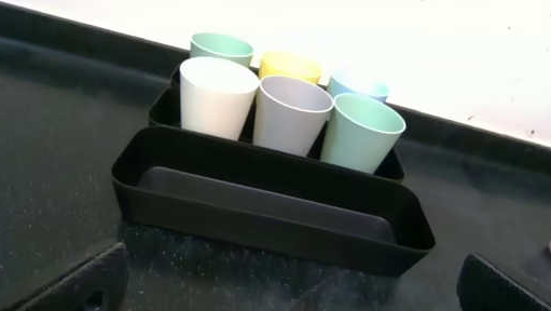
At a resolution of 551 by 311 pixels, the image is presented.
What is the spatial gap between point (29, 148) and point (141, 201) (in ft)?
0.48

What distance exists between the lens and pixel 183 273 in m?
0.26

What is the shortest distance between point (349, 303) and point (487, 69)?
425 millimetres

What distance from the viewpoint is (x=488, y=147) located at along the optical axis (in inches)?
22.00

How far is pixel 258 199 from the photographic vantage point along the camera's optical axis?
34.2 centimetres

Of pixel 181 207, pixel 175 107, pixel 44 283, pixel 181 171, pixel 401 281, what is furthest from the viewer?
pixel 175 107

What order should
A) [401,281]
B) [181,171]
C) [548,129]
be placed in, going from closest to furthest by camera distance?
1. [401,281]
2. [181,171]
3. [548,129]

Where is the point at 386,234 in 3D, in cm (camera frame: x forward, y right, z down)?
(34.9, 11.2, 8.0)

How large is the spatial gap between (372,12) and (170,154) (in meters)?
0.34

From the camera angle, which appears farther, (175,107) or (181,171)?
(175,107)

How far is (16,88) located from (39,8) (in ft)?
0.52

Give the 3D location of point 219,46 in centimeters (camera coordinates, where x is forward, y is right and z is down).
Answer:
(45.7, -7.3, -14.1)

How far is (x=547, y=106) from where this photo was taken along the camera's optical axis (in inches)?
21.09

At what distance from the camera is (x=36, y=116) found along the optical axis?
365 mm

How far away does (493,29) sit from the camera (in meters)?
0.48

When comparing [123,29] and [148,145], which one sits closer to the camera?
[148,145]

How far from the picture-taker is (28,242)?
0.24 meters

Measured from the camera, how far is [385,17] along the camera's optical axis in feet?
1.58

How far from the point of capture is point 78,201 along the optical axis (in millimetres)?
287

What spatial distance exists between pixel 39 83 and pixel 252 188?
29.3 cm

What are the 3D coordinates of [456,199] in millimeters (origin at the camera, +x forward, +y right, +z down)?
(446, 234, 56)

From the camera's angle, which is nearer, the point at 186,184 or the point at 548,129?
the point at 186,184

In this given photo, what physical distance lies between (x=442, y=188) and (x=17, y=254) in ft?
1.50
